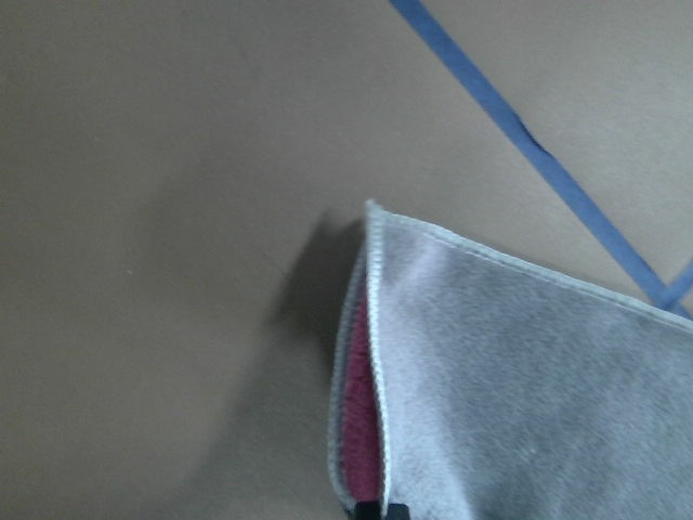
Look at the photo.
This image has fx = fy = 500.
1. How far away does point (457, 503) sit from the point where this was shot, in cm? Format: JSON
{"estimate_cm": 21.0}
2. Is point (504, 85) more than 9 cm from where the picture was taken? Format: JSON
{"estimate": true}
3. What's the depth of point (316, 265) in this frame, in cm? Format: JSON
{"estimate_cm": 20.9}
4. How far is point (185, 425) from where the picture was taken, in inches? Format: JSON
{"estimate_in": 7.9}
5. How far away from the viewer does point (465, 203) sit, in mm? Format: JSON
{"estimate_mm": 218}
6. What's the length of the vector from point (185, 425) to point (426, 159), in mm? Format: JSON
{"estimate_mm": 147}
